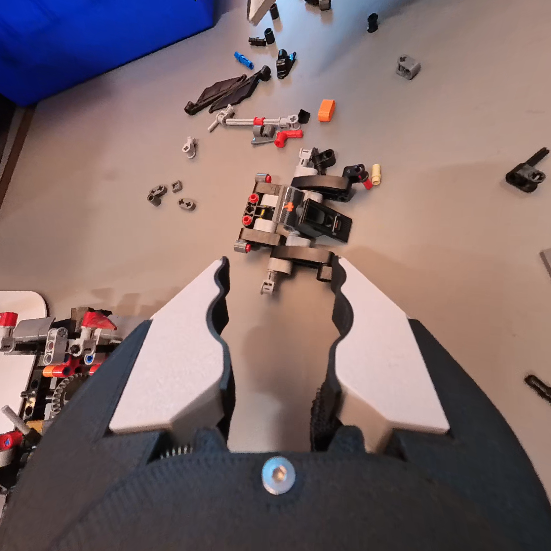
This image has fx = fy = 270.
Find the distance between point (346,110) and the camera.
Estimated at 19.9cm.
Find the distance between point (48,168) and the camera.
Estimated at 29.5cm.
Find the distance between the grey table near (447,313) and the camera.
Estimated at 14.0cm.
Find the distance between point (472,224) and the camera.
Estimated at 14.9cm.
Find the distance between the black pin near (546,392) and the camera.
Estimated at 11.5cm.
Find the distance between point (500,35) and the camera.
Estimated at 17.7cm.
